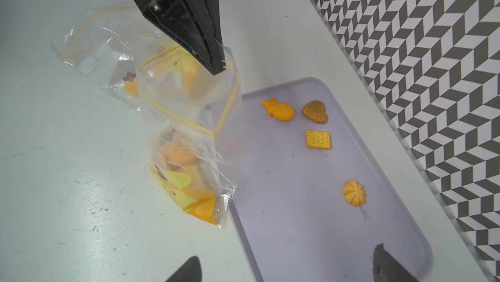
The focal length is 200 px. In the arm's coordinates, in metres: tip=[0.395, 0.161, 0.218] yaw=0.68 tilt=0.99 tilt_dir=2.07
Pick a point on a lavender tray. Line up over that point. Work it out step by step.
Lavender tray: pixel (298, 232)
Where the gripper would land: (232, 260)
Error right in the picture ≈ 0.100 m
Error up in the picture ≈ 0.038 m
Picture right, in the arm's axes = (cos(yaw), sin(yaw)) = (cos(0.68), sin(0.68)) = (0.778, 0.629)
Picture up, in the arm's axes = (-sin(yaw), cos(yaw)) = (-0.629, 0.778)
Move = error right × picture right + error up × picture up = 0.100 × (0.778, 0.629) + 0.038 × (-0.629, 0.778) = (0.054, 0.092) m
Target = tip + move = (0.395, 0.161) + (0.054, 0.092) = (0.449, 0.253) m
Distance to move = √(0.054² + 0.092²) = 0.107 m
Lined up before the move (within 0.02 m)? 0.107 ≥ 0.02, so no
